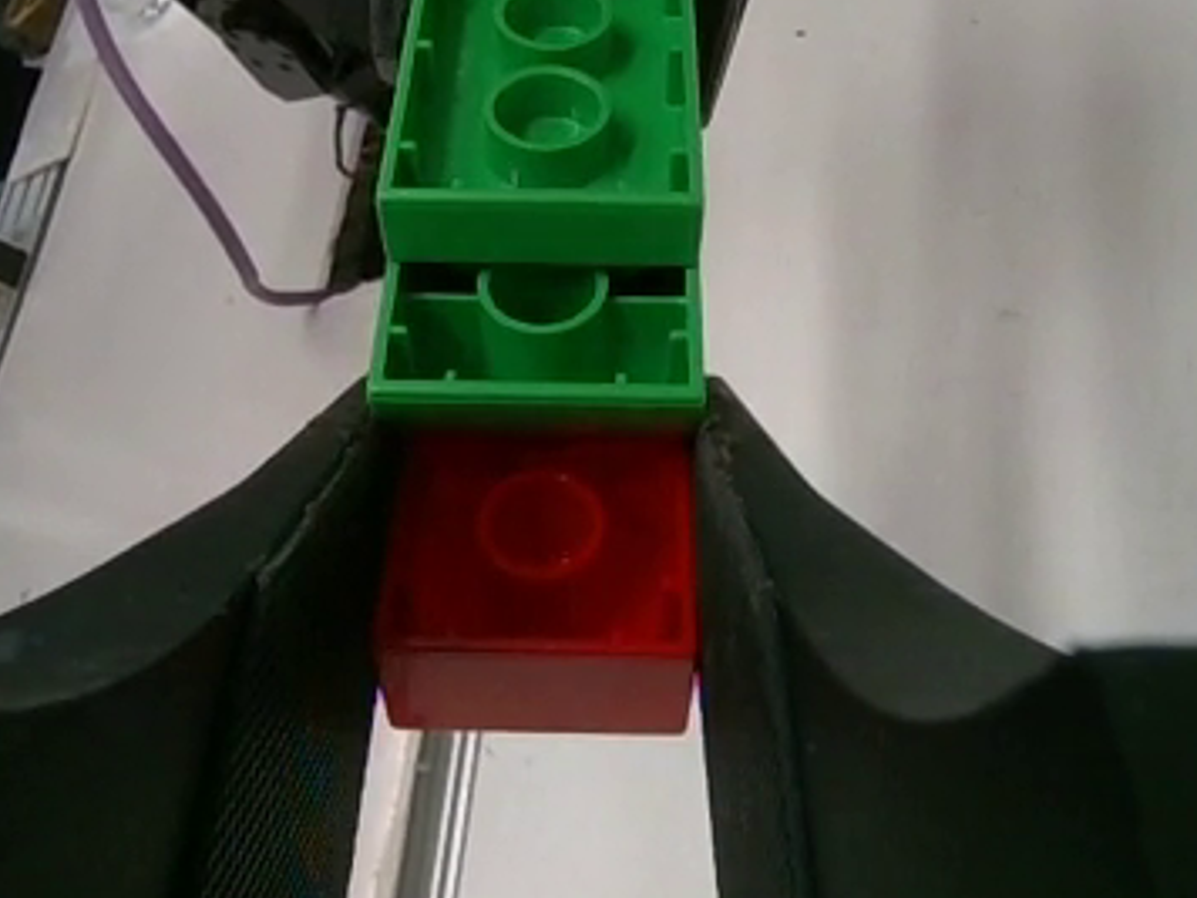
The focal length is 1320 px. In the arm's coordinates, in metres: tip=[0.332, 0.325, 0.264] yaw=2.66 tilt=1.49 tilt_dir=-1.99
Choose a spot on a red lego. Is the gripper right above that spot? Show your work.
Red lego: pixel (539, 610)
Going straight down, the gripper lands at: (547, 408)
Offset right in the image ~ 0.008 m
Offset up in the image ~ -0.028 m
Image right, in the arm's axes = (cos(yaw), sin(yaw)) = (cos(2.66), sin(2.66)) = (-0.886, 0.463)
Image up, in the arm's axes = (-sin(yaw), cos(yaw)) = (-0.463, -0.886)
Move = offset right * image right + offset up * image up = 0.008 * (-0.886, 0.463) + (-0.028) * (-0.463, -0.886) = (0.006, 0.029) m
Target = tip + move = (0.332, 0.325) + (0.006, 0.029) = (0.338, 0.354) m
Distance to move = sqrt(0.006**2 + 0.029**2) = 0.030 m
Lined up (within 0.02 m)? 0.030 >= 0.02, so no
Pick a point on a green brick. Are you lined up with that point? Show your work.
Green brick: pixel (546, 109)
Going straight down, the gripper lands at: (547, 408)
Offset right in the image ~ 0.016 m
Offset up in the image ~ 0.021 m
Image right, in the arm's axes = (cos(yaw), sin(yaw)) = (cos(2.66), sin(2.66)) = (-0.886, 0.463)
Image up, in the arm's axes = (-sin(yaw), cos(yaw)) = (-0.463, -0.886)
Move = offset right * image right + offset up * image up = 0.016 * (-0.886, 0.463) + 0.021 * (-0.463, -0.886) = (-0.024, -0.011) m
Target = tip + move = (0.332, 0.325) + (-0.024, -0.011) = (0.308, 0.314) m
Distance to move = sqrt((-0.024)**2 + (-0.011)**2) = 0.026 m
Lined up (within 0.02 m)? 0.026 >= 0.02, so no
